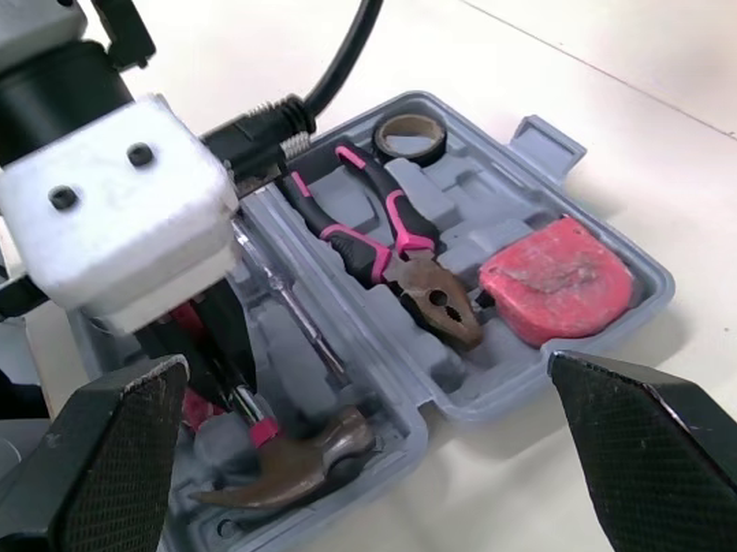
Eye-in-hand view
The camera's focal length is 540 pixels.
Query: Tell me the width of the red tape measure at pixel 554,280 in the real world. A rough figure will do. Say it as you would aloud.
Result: six centimetres
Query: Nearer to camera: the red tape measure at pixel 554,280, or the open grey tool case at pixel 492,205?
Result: the red tape measure
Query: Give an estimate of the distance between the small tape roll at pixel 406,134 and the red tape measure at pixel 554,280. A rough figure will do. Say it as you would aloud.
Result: fourteen centimetres
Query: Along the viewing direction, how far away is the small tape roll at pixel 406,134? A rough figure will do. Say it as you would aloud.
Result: thirty-three centimetres
